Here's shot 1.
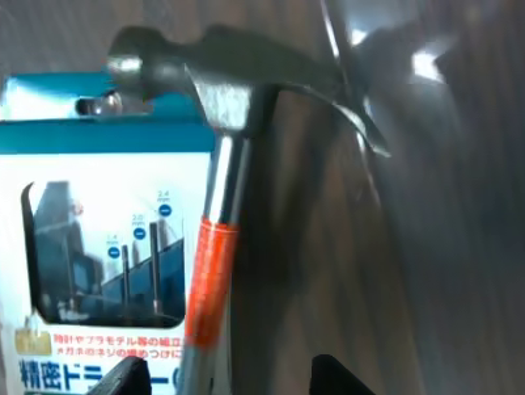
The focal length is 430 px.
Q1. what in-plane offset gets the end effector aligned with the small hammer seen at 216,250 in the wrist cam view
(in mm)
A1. left 2, up 20

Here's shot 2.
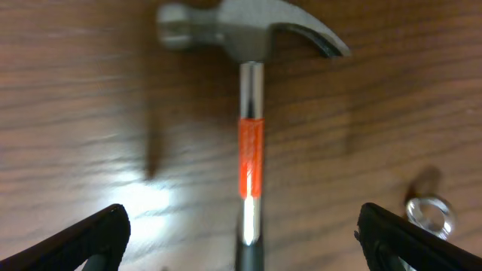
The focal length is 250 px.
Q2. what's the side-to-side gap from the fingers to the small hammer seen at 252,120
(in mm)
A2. right 6

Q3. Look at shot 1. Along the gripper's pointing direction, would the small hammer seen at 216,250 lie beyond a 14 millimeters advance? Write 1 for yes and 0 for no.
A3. 1

